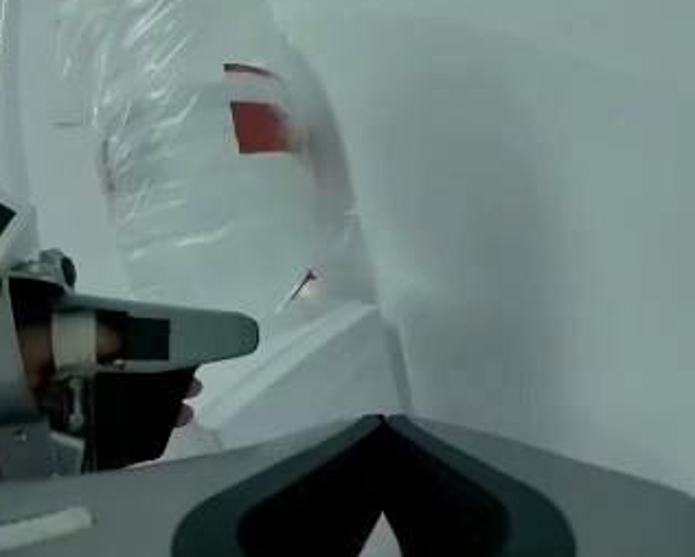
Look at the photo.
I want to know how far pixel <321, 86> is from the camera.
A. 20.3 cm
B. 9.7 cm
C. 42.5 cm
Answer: C. 42.5 cm
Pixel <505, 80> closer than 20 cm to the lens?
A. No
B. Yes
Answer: A. No
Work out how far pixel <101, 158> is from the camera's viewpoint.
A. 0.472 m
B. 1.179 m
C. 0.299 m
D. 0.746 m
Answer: C. 0.299 m
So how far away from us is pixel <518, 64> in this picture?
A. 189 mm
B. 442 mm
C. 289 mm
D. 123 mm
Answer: C. 289 mm
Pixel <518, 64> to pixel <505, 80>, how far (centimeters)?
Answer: 2.3 cm
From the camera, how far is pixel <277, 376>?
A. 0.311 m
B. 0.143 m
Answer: A. 0.311 m
